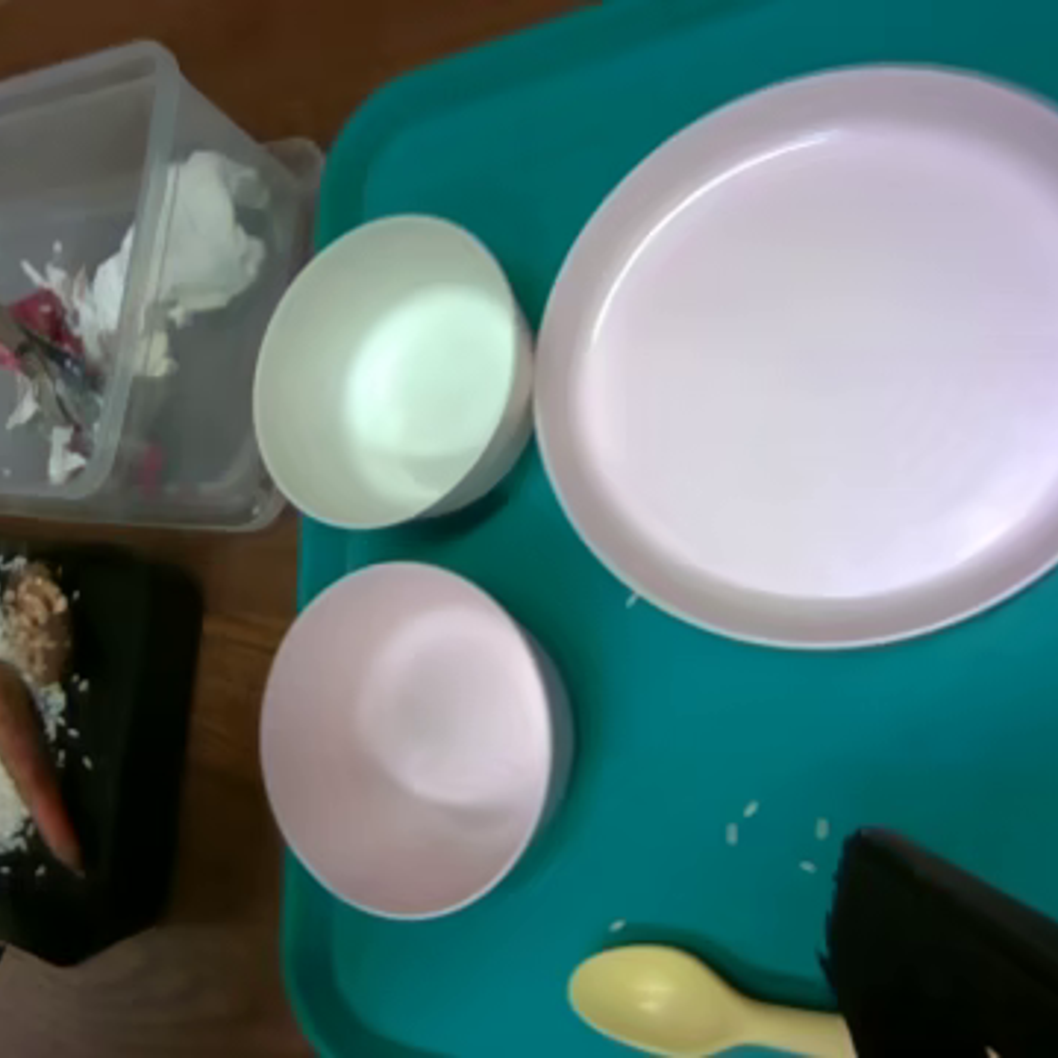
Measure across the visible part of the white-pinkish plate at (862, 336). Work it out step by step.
Real size ≈ 18.5 cm
Edges: (858, 69), (858, 645)
Apparent size = 645 − 69 = 576 px
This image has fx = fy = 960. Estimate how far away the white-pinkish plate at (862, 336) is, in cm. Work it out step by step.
Depth = focal length × real size ÷ apparent size = 960 × 18.5 ÷ 576 = 30.8 cm
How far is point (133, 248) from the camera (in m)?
0.356
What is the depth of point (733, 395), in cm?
32.7
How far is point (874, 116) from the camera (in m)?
0.308
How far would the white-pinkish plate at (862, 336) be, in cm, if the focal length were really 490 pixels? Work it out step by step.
Depth = focal length × real size ÷ apparent size = 490 × 18.5 ÷ 576 = 15.7 cm
